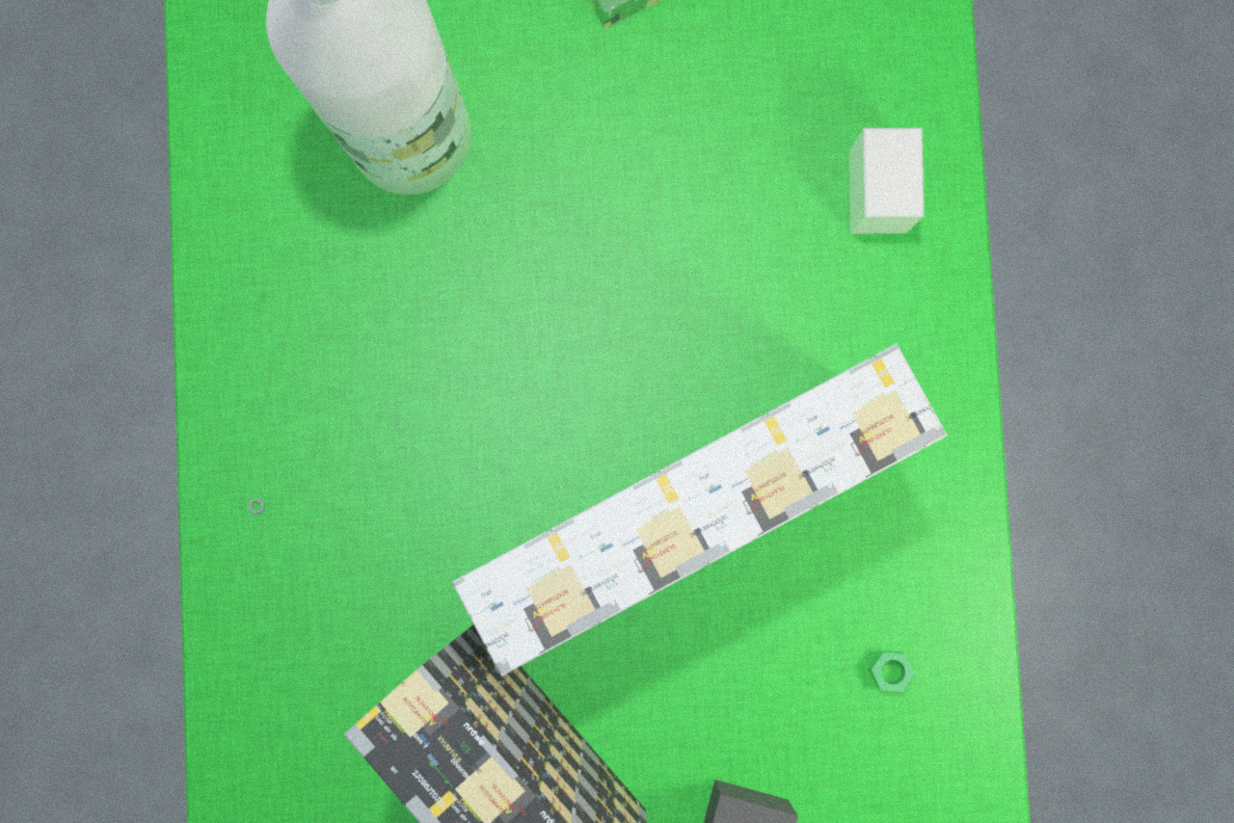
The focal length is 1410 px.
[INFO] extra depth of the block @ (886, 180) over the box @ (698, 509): 155 millimetres
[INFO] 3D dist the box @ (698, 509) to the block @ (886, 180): 292 millimetres
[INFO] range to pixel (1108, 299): 1852 millimetres
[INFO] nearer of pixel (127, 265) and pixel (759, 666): Pixel (759, 666)
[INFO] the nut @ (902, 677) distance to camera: 960 millimetres
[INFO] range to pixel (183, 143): 997 millimetres
